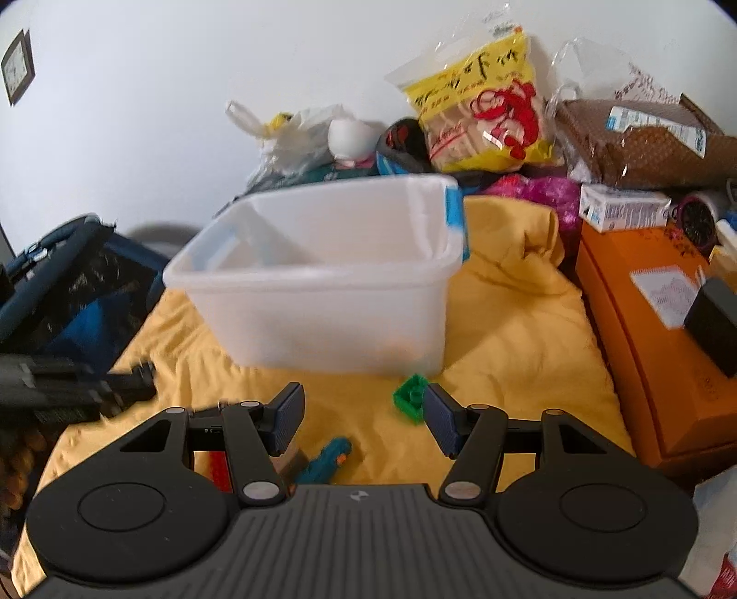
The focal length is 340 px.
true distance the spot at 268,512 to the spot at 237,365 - 359 mm.
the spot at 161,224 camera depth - 965 mm.
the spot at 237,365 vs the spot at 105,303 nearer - The spot at 237,365.
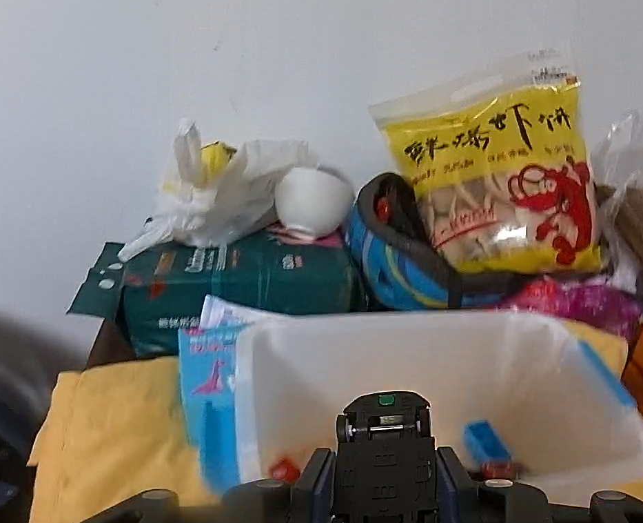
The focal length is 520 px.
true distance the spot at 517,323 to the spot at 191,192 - 353 mm.
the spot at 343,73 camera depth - 655 mm.
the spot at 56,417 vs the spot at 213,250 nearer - The spot at 56,417.
